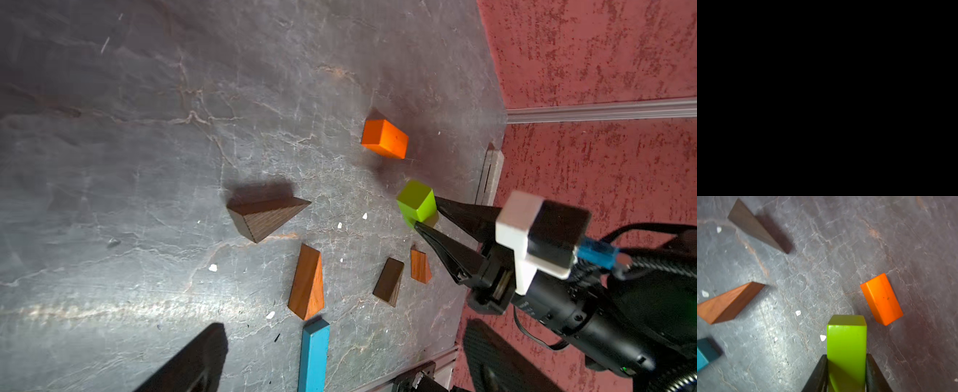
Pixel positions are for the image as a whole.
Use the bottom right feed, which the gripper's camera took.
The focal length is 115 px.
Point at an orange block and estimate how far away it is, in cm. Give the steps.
Position in the image: (881, 299)
Edge pixels: (872, 279), (892, 322)
Apparent size = √((892 − 872)² + (322 − 279)²) = 47 px
Physical size ≈ 5.9 cm
Depth = focal length × physical size / apparent size = 115 × 5.9 / 47 = 14.4 cm
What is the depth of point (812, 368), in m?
0.165
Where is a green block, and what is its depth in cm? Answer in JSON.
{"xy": [846, 337], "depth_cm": 8.4}
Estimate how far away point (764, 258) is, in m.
0.158
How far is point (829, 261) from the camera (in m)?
0.171
